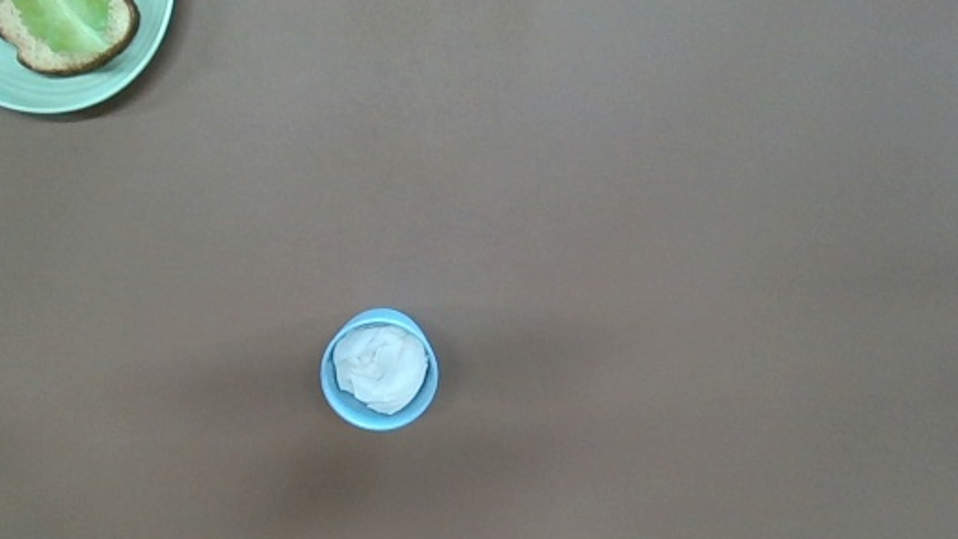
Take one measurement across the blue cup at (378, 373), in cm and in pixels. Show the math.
Real size: about 8.2 cm
Opposite edges: (338, 414), (421, 331)
Apparent size = sqrt((421 - 338)^2 + (414 - 331)^2) = 117 px
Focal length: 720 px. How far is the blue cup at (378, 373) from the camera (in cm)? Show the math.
Depth = focal length * real size / apparent size = 720 * 8.2 / 117 = 50.5 cm
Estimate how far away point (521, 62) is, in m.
0.536
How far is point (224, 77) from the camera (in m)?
0.531
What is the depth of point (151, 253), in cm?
56.2
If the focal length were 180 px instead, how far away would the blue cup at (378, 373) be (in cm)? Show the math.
Depth = focal length * real size / apparent size = 180 * 8.2 / 117 = 12.6 cm
